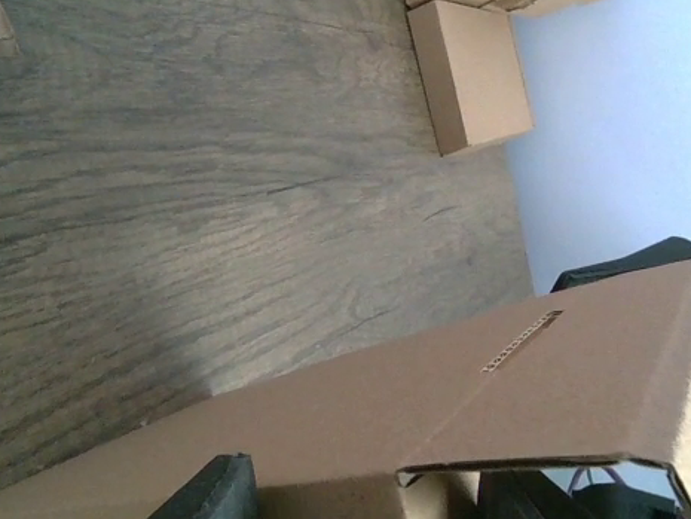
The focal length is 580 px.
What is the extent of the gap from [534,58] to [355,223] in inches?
16.24

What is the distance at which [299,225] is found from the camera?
376 mm

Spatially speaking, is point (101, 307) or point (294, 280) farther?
point (294, 280)

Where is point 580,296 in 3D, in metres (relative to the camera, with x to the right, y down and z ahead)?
(0.065, 0.010, 0.158)

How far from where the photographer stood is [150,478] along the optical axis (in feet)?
0.441

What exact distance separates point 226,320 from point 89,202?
0.305ft

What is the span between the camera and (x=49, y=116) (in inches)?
10.03

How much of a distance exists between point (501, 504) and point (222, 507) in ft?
0.124

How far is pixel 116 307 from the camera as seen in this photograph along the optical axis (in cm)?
26.7

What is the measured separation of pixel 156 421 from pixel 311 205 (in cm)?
17.9

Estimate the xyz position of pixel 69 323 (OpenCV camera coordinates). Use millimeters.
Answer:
(-117, 27, 248)

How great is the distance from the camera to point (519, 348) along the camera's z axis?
0.125 metres

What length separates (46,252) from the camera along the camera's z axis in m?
0.245

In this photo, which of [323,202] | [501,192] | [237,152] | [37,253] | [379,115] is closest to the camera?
[37,253]

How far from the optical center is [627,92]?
65.5 centimetres

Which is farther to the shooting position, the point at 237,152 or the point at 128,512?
the point at 237,152

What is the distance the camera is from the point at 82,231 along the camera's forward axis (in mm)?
259

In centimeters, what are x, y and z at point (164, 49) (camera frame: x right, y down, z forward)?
(-9.5, -11.0, 31.0)

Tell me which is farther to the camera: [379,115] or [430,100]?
[430,100]

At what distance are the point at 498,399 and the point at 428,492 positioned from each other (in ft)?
0.072

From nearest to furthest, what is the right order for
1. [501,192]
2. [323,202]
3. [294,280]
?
[294,280] < [323,202] < [501,192]

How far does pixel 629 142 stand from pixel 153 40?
56.0 cm

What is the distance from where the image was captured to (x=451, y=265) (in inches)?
21.22
